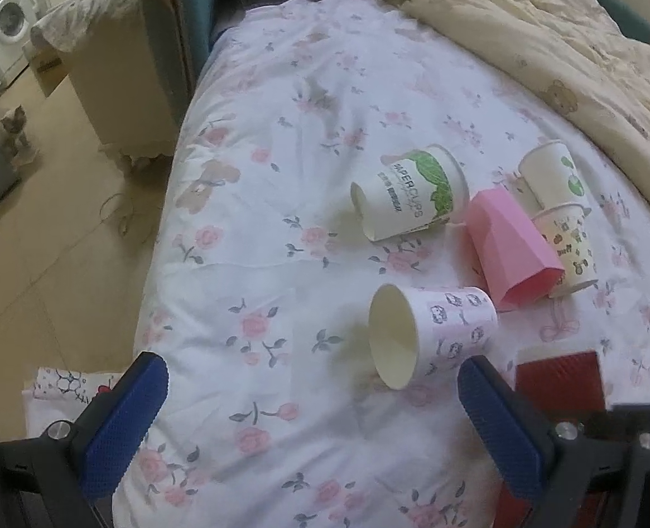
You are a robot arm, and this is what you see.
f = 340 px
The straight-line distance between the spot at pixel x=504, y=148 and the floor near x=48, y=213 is 1237 mm.
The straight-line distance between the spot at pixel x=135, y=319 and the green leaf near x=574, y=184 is 876 mm.
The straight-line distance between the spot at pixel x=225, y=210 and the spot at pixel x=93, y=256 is 771 mm.
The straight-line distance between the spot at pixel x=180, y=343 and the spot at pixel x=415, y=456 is 179 mm.
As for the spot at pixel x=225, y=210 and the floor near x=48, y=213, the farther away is the floor near x=48, y=213.
